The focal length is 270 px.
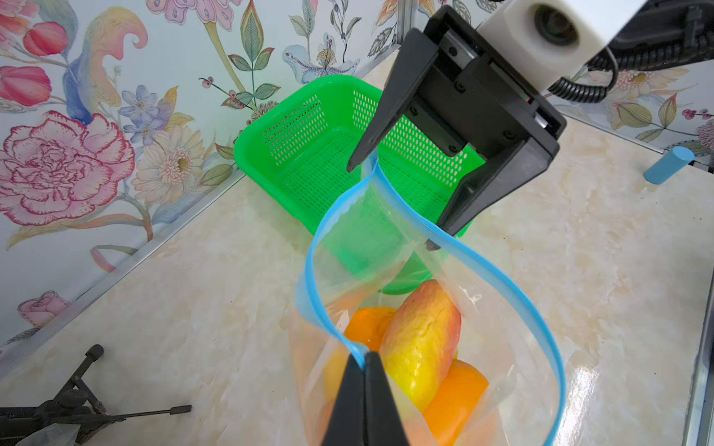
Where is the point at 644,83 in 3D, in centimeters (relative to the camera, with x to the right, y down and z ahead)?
(55.6, -25.2, 50.3)

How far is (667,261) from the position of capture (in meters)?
0.398

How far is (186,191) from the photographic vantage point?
20.37 inches

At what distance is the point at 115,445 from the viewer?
351 mm

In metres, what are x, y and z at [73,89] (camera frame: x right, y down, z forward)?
(-0.340, -0.150, 0.335)

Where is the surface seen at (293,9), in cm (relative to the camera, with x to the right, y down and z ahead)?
(-11.5, -36.6, 49.3)

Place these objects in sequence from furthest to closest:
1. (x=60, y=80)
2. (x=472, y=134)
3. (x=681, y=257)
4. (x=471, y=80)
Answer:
(x=681, y=257), (x=60, y=80), (x=472, y=134), (x=471, y=80)

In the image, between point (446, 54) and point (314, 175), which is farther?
point (314, 175)

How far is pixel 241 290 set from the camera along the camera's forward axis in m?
0.430

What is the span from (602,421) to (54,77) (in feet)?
2.412

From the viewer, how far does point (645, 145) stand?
50.6 centimetres

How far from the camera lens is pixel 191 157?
49.0cm

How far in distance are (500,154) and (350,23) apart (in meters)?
0.600

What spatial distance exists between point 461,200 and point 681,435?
1.354 ft

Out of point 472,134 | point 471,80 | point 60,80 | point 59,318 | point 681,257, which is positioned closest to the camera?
point 471,80

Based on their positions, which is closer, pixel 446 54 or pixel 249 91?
pixel 446 54

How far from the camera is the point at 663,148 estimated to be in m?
0.549

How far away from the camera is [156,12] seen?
13.96 inches

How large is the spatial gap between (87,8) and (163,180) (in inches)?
8.99

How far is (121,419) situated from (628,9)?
20.12 inches

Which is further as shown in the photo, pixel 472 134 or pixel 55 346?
pixel 55 346

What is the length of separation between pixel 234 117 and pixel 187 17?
0.155 meters

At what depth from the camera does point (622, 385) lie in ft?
1.097
